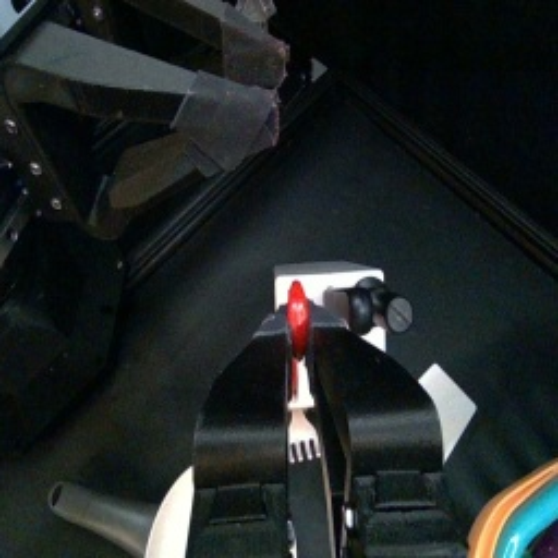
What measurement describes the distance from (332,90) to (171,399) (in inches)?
13.72

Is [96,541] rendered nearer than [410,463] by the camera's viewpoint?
No

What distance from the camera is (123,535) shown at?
0.258 metres

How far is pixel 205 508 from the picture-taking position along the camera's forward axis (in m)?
0.068

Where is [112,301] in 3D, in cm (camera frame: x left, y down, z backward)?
(16.7, 1.8, -33.8)

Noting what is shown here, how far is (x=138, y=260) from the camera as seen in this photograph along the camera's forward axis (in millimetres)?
366

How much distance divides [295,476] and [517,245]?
28.2 centimetres

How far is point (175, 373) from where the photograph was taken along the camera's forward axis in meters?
0.326

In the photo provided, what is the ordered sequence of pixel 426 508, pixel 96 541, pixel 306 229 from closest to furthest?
pixel 426 508
pixel 96 541
pixel 306 229

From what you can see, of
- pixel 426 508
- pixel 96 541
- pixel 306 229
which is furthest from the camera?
pixel 306 229

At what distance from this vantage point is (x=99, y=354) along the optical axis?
1.046ft

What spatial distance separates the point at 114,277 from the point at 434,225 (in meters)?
0.338

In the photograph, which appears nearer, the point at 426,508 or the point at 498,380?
the point at 426,508

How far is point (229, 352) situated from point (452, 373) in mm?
206

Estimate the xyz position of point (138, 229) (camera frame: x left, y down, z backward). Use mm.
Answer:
(157, -39, -376)

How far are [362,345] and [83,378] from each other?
29.8 cm

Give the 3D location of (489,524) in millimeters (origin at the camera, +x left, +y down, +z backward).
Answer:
(-108, 96, -176)

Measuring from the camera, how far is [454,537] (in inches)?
2.47

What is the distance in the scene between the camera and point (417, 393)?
7.7cm

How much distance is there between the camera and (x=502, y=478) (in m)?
0.276

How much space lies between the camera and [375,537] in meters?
0.063

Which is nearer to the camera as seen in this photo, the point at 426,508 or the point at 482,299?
the point at 426,508

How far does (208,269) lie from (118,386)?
0.121 metres
